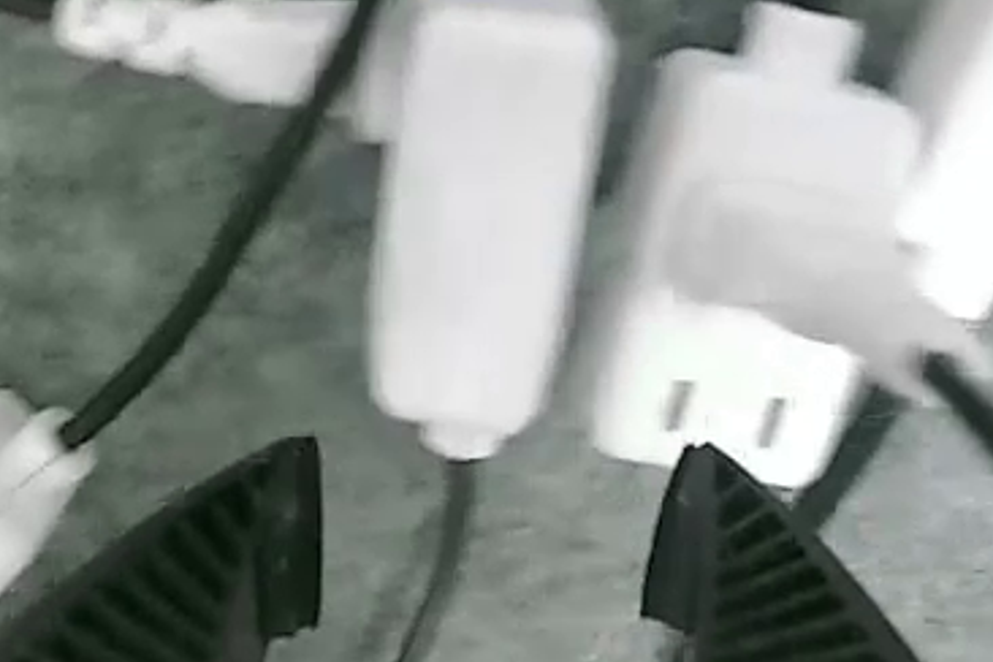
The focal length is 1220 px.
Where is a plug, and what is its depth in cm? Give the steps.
Location: (500, 82)
Edge pixels: (379, 208), (582, 226)
Apparent span = sqrt((582 - 379)**2 + (226 - 208)**2) = 204 px
Actual span ~ 2.2 cm
Depth = focal length * actual span / apparent span = 1220 * 2.2 / 204 = 13.2 cm
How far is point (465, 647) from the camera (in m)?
0.19
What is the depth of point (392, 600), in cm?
18.5
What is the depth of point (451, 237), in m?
0.13
